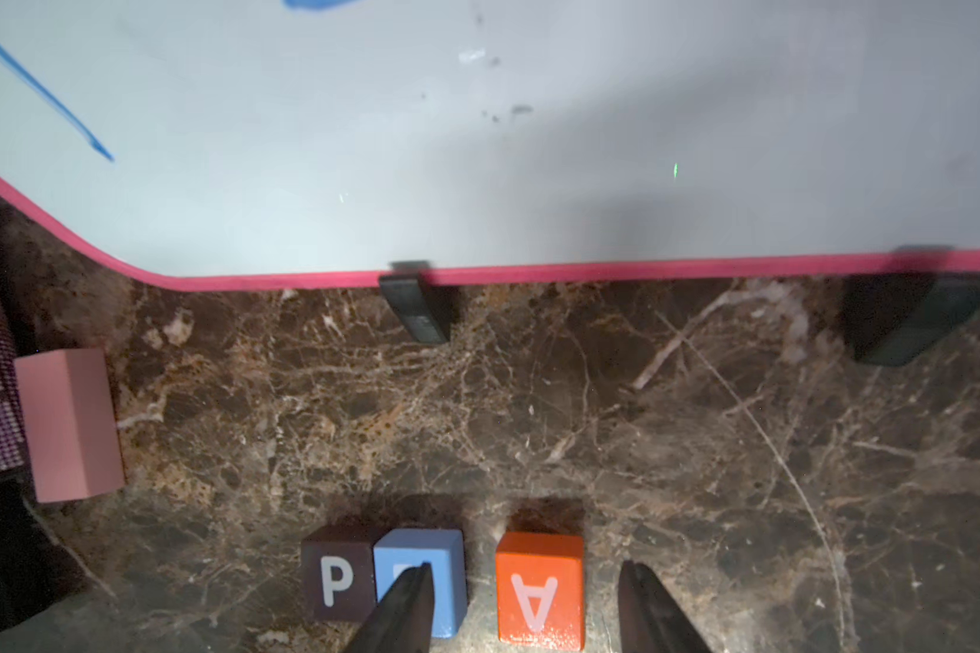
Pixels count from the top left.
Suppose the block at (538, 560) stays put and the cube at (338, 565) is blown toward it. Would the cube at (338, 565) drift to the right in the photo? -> yes
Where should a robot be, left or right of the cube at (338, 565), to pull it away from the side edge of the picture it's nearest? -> right
